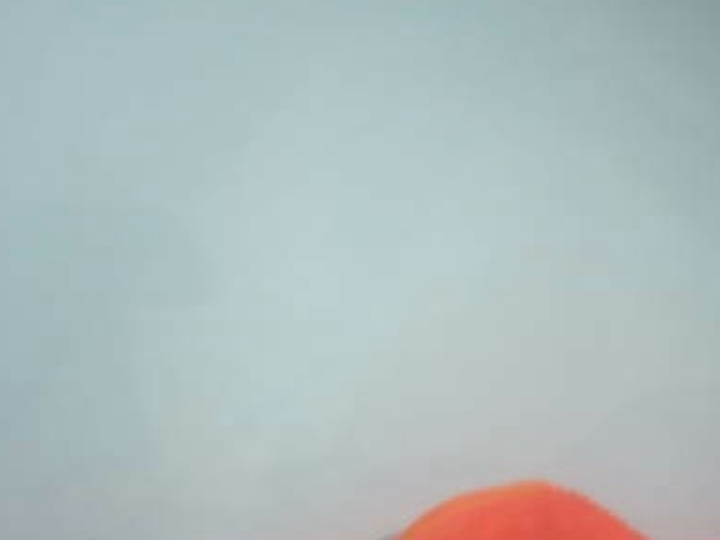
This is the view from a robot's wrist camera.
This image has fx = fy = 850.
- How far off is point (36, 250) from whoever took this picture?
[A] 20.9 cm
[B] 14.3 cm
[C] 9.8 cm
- [A]
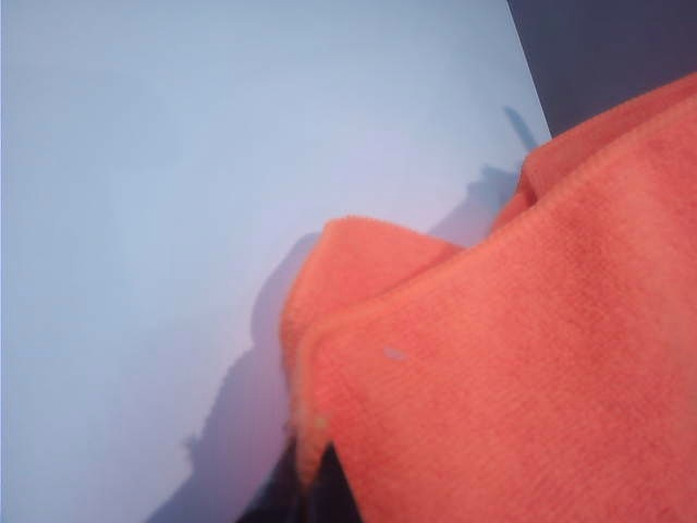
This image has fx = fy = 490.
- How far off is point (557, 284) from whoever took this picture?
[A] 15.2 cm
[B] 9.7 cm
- [A]
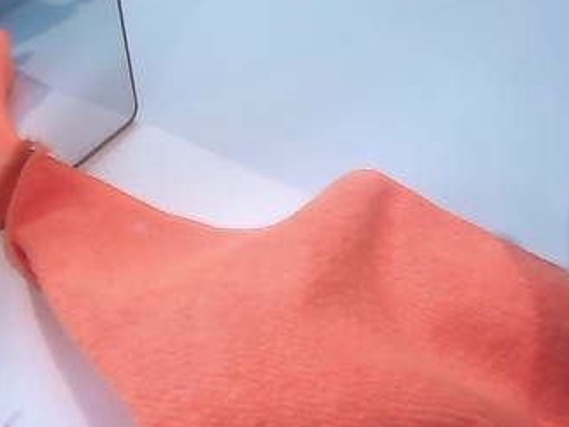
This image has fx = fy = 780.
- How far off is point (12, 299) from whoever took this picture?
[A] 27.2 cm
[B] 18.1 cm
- [A]
